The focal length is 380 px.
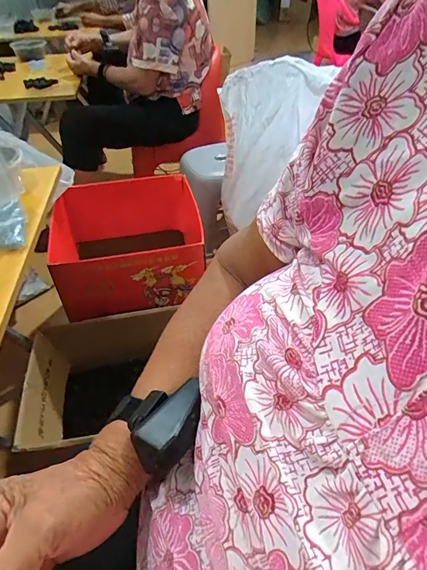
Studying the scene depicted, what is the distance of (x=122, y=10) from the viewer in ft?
6.811

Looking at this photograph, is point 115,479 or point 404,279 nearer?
point 404,279

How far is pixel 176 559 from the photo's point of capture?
0.780 feet

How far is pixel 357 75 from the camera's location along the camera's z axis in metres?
0.205

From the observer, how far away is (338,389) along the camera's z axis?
0.565 feet

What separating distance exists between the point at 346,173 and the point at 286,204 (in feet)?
0.214

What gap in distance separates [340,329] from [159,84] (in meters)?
1.347

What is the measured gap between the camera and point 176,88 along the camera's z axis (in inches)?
52.67

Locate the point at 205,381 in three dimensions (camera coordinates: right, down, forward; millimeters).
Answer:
(-5, 62, 245)

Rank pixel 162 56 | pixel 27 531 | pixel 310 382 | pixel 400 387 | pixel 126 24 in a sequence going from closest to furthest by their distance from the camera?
pixel 400 387 → pixel 310 382 → pixel 27 531 → pixel 162 56 → pixel 126 24

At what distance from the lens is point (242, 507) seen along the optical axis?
0.204m

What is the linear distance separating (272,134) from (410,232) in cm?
81.4

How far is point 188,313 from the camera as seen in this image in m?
0.343

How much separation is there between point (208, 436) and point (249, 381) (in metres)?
0.064

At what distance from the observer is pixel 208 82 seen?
4.567 feet

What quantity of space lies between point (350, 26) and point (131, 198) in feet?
5.822

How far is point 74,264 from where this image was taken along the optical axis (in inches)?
32.40

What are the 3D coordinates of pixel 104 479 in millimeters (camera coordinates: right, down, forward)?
(-72, 130, 253)

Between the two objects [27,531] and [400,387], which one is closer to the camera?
[400,387]

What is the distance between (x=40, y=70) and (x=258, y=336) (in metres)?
1.633

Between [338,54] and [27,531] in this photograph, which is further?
[338,54]

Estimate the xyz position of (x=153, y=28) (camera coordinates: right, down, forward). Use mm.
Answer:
(-180, -768, 1137)

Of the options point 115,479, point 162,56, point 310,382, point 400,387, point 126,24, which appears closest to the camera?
point 400,387
